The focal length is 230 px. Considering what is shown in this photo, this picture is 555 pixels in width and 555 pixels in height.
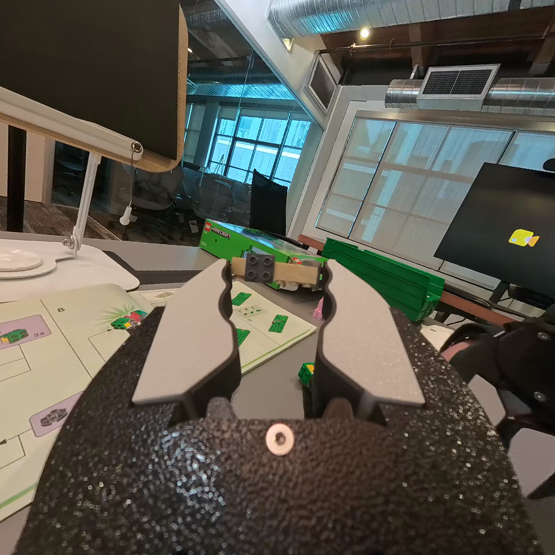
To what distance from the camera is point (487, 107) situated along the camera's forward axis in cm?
271.3

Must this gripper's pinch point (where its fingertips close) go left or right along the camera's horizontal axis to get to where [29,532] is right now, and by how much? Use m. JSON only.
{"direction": "left", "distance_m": 0.044}

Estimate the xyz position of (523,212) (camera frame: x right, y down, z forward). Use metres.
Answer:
(2.191, -0.582, 2.078)

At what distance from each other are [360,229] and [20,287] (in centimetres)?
447.3

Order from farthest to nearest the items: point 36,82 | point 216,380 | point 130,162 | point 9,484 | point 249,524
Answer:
1. point 130,162
2. point 36,82
3. point 9,484
4. point 216,380
5. point 249,524

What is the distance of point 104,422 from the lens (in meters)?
0.056

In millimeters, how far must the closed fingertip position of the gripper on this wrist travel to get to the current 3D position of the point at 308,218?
4749

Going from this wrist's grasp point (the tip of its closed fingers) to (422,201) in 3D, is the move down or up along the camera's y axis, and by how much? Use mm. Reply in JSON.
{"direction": "up", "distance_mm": 1204}

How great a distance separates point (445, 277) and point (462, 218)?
4.796 ft

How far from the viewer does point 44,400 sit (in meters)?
0.141

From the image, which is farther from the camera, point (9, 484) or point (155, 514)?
point (9, 484)

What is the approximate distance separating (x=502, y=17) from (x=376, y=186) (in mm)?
2084

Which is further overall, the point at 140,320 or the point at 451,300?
the point at 451,300

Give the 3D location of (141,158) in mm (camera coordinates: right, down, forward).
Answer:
(-173, -151, 296)

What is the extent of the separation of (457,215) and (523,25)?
1.926m

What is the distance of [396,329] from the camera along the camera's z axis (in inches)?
3.22

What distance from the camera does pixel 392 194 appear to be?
12.910 feet

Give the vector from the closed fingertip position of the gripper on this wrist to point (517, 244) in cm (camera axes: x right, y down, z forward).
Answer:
(216.4, -28.7, 195.5)

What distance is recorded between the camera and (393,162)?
3897mm

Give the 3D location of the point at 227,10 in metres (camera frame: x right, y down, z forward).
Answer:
(-0.478, -2.564, 2.234)

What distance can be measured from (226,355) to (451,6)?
10.241 feet

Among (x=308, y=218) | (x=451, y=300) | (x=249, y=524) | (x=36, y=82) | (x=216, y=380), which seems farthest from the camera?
(x=308, y=218)

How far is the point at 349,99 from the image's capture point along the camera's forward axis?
397.9 centimetres

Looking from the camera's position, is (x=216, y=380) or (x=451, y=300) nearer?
(x=216, y=380)

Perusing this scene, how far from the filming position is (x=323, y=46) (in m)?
3.304

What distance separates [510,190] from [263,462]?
3.081 metres

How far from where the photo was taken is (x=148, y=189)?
2.774 m
